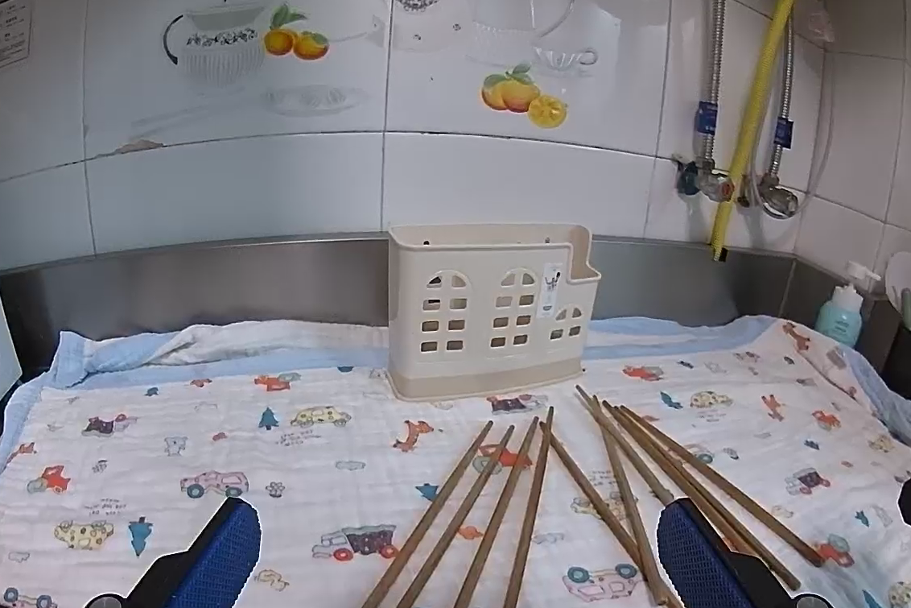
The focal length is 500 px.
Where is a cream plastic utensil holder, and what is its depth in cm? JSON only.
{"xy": [490, 309], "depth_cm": 41.5}
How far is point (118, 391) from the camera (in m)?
0.403
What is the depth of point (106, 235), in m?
0.428
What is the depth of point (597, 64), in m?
0.473
